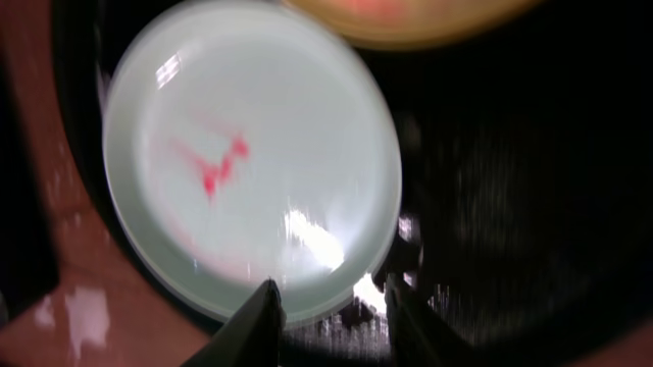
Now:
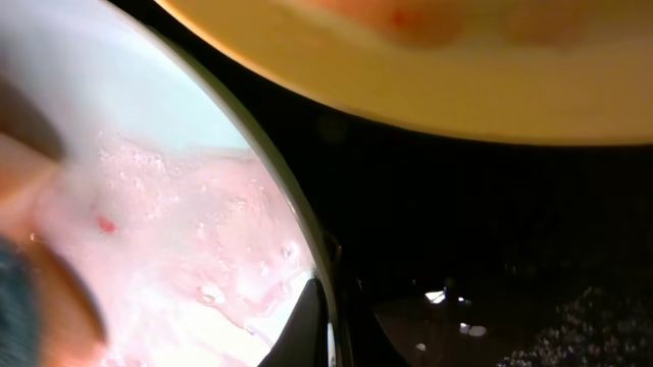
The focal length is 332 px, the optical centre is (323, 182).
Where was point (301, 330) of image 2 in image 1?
on the gripper
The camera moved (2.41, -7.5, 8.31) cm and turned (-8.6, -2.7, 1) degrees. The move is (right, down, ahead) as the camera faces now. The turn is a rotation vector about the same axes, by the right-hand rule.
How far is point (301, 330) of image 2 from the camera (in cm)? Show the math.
Match in image 1: it moves with the camera, so can't triangulate
Depth ≈ 6.4 cm
